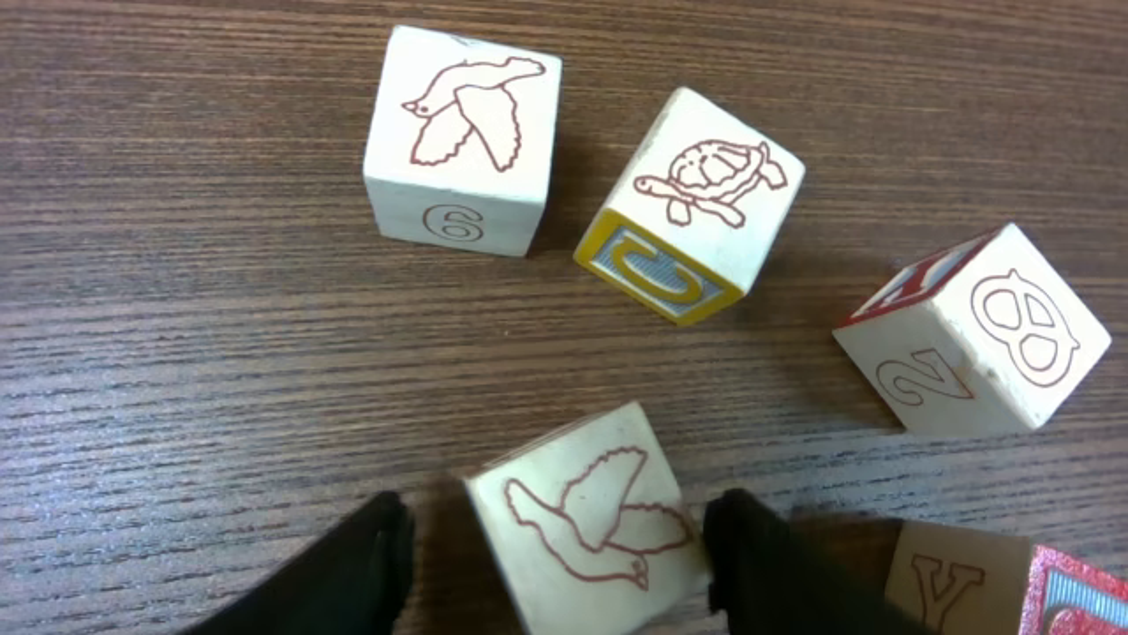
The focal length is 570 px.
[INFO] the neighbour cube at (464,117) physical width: 1.2 in.
